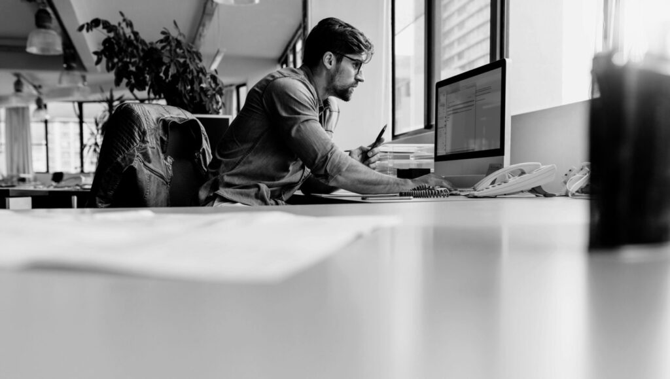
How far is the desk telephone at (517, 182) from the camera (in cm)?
152.3
